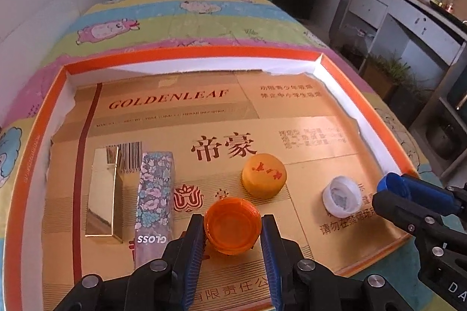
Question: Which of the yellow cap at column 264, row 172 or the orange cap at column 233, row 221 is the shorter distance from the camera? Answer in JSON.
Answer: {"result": "orange cap"}

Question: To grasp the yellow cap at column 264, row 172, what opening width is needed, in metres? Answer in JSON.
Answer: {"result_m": 0.029}

